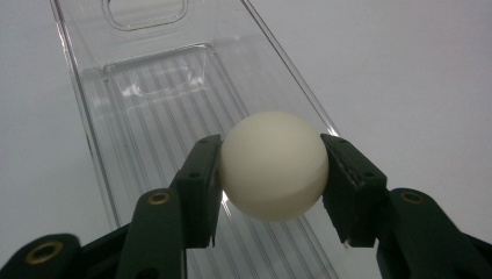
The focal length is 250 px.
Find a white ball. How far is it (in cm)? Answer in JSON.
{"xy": [255, 183], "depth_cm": 8.2}
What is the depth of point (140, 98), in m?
0.19
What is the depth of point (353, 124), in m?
0.21
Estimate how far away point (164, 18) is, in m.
0.23
